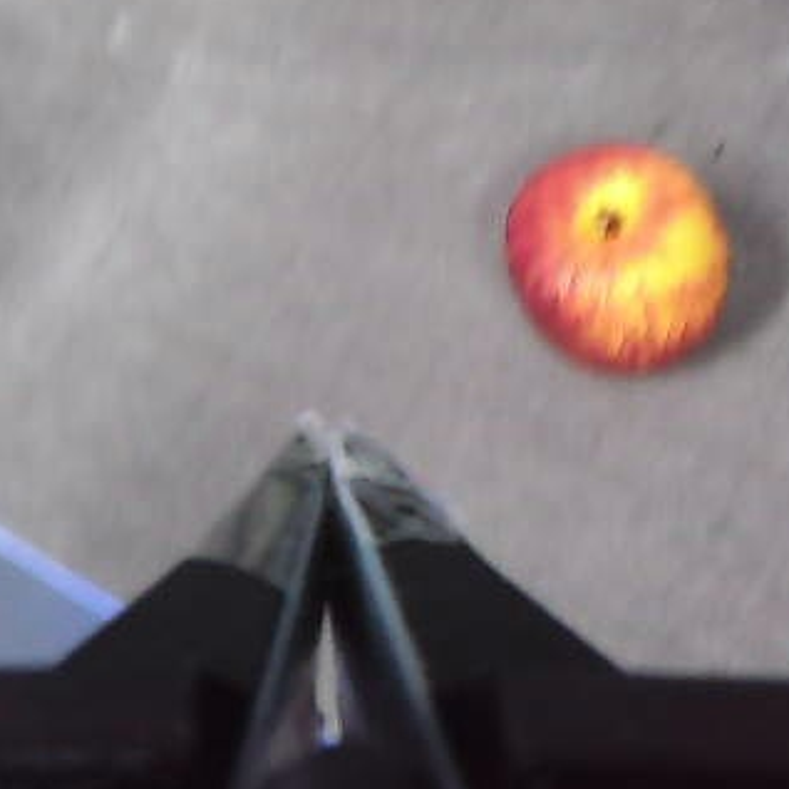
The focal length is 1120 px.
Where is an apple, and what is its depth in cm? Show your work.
Position in the image: (616, 249)
Edge pixels: (576, 153), (664, 363)
Span in pixels = √((664 − 576)² + (363 − 153)²) = 228 px
Real span ≈ 7.4 cm
Depth = focal length × real span / span in pixels = 1120 × 7.4 / 228 = 36.4 cm
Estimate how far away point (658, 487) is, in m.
0.369
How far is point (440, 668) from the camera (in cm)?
8.0
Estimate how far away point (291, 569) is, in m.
0.096
